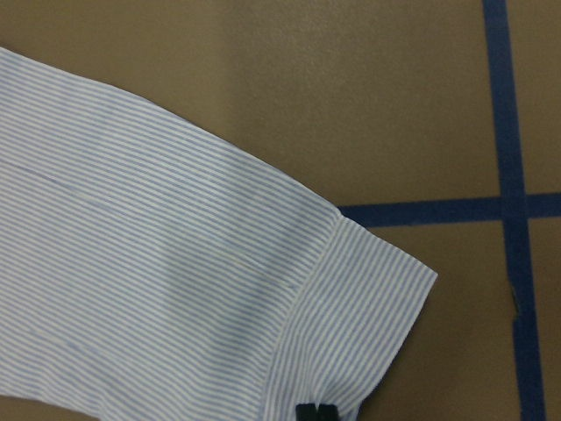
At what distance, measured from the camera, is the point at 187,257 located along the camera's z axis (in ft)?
0.589

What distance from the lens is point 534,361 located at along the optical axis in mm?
163

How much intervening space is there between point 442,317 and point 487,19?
0.129 m

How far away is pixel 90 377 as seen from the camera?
0.587 ft

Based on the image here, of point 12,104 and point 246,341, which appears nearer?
point 246,341

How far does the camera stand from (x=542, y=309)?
0.165 m

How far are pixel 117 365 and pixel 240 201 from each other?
0.297ft

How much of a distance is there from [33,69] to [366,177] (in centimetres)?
16.7

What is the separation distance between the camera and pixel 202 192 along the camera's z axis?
0.181 meters

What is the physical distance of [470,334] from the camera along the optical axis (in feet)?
0.547

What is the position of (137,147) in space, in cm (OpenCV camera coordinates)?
(-6.6, -2.8, 18.7)

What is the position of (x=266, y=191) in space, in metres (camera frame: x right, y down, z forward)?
(-0.007, -0.008, 0.178)

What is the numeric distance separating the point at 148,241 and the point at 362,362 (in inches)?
4.14

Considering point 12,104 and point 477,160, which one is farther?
point 12,104

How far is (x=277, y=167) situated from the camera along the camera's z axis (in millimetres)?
179

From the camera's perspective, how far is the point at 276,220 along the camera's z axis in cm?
17.6

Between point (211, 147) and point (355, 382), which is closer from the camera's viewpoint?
point (355, 382)

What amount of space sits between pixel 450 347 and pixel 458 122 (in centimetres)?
9.5

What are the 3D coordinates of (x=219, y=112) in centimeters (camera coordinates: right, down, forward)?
(-2.8, -4.4, 18.4)

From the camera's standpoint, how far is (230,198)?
0.589 feet

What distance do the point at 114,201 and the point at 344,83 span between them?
0.116m
